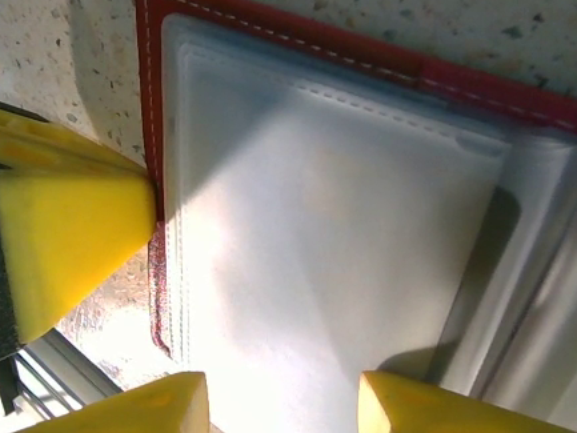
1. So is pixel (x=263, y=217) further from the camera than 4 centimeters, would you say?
Yes.
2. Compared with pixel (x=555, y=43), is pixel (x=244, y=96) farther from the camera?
Yes.
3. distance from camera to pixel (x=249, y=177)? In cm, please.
9.1 centimeters.
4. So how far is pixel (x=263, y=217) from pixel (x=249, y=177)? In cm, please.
0.8 centimeters.
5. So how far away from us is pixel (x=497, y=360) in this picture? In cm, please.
7.8 centimeters.
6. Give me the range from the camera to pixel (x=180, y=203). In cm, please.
10.9 centimeters.
